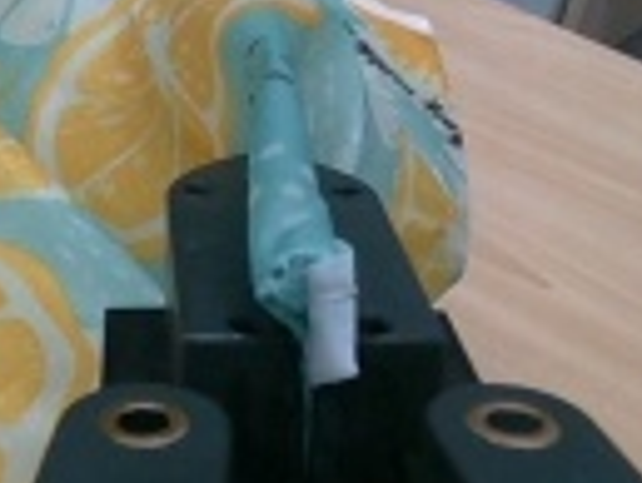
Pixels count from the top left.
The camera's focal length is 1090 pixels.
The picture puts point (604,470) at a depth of 68 millimetres.
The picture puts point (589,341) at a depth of 399 millimetres.
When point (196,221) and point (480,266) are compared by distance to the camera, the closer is point (196,221).
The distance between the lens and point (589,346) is 398 millimetres.
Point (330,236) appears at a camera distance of 88 millimetres.
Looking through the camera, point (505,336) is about 395 millimetres away.
